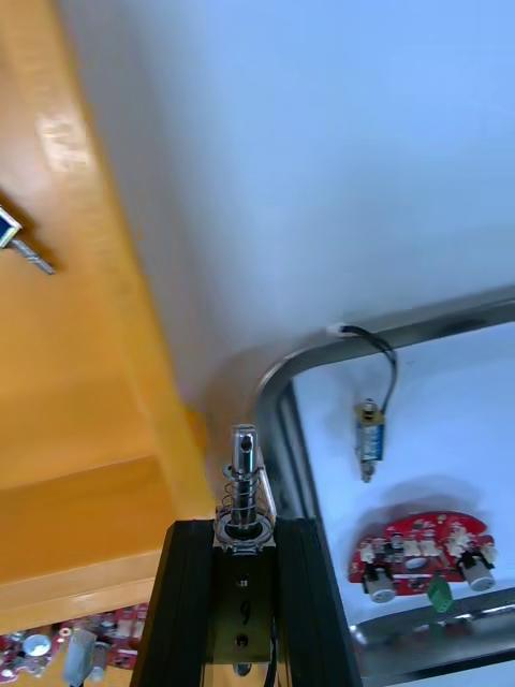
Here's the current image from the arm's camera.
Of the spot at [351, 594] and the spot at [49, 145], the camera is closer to the spot at [49, 145].
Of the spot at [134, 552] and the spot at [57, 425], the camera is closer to the spot at [134, 552].
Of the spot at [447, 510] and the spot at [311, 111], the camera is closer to the spot at [311, 111].
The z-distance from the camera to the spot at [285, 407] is 23.0cm.
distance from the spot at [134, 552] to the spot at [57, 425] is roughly 8.6cm
